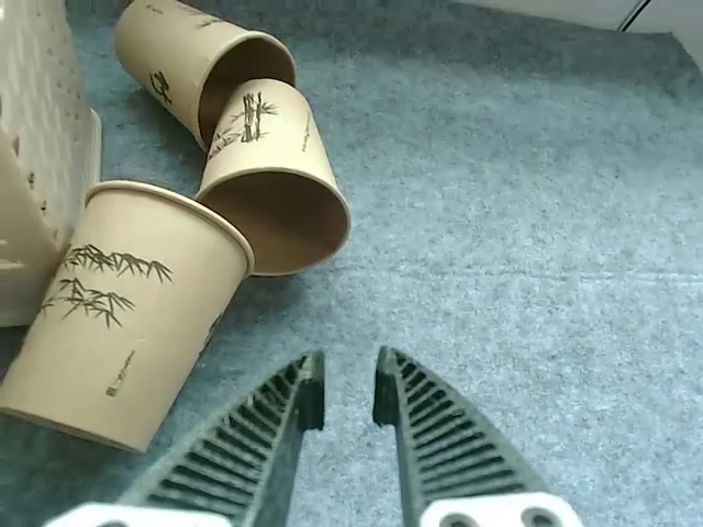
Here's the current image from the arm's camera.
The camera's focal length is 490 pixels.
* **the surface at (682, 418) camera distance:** 27.6 cm.
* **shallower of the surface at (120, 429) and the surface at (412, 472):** The surface at (412, 472).
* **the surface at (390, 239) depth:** 29.6 cm.
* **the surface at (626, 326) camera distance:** 30.2 cm.
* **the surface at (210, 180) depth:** 20.7 cm.
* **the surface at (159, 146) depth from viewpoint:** 29.4 cm.
